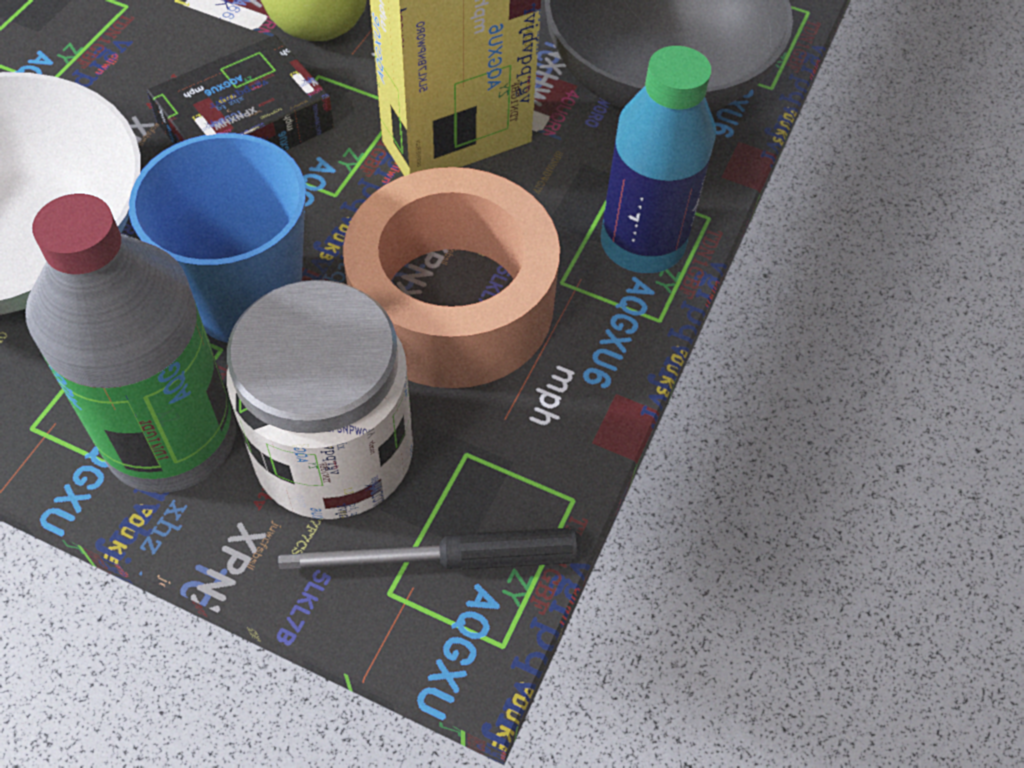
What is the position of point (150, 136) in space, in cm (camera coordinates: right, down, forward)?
(-21.9, -15.0, 66.8)

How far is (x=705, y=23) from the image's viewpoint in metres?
0.724

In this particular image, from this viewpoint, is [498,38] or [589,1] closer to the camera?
[498,38]

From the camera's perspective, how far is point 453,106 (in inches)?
24.37

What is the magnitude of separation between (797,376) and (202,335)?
1110 mm

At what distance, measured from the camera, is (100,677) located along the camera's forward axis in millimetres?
1224

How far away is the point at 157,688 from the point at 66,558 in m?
0.202

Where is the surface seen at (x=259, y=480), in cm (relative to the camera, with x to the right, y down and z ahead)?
(-12.4, 4.7, 53.9)

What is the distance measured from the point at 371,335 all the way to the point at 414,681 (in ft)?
0.516

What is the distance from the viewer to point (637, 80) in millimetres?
704

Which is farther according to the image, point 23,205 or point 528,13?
point 23,205

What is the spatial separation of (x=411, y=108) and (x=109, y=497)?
25.9 cm

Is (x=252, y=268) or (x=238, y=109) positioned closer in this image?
(x=252, y=268)

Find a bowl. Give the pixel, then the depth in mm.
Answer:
[662,24], 731 mm

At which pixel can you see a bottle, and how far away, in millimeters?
[128,348], 446 millimeters

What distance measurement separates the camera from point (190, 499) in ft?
1.773

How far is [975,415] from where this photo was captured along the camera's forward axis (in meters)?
1.449

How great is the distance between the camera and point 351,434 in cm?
47.4

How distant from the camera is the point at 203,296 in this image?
0.543 m
